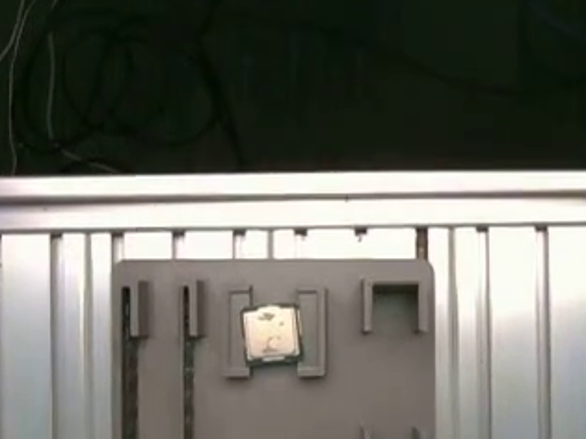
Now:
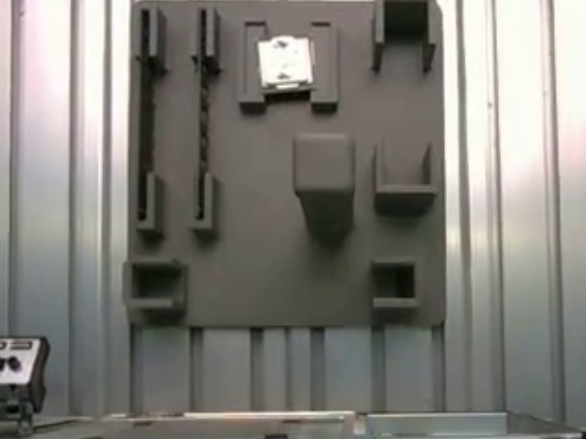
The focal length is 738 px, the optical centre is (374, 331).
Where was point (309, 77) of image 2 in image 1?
[296, 349]
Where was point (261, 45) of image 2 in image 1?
[246, 316]
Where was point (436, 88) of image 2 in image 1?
[427, 350]
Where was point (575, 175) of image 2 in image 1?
[568, 434]
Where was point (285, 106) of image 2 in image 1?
[271, 373]
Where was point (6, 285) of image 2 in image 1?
out of view
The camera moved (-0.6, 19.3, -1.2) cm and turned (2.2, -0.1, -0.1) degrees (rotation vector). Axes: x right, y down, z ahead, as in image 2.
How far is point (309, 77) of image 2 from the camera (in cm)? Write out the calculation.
Same point in image 1: (296, 349)
Lens distortion: small
With the camera's turn undone = (296, 349) rotated by (-2.2, 0.1, 0.1) degrees = (297, 377)
Disparity in y = 377 - 77 = 300 px
Pixels from centre = 377 - 331 = 46 px
Depth = (focal length * move down - pixels from centre * move ahead) / disparity = (738 * 19.3 - 46 * (-1.2)) / 300 = (14243.4 - (-55.2)) / 300 = 14298.6 / 300 = 47.7 cm
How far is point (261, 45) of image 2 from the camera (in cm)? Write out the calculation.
Same point in image 1: (246, 316)
Lens distortion: small
With the camera's turn undone = (246, 316) rotated by (-2.2, 0.1, 0.1) degrees = (247, 344)
Disparity in y = 344 - 45 = 299 px
Pixels from centre = 344 - 331 = 13 px
Depth = (focal length * move down - pixels from centre * move ahead) / disparity = (738 * 19.3 - 13 * (-1.2)) / 299 = (14243.4 - (-15.6)) / 299 = 14259 / 299 = 47.7 cm
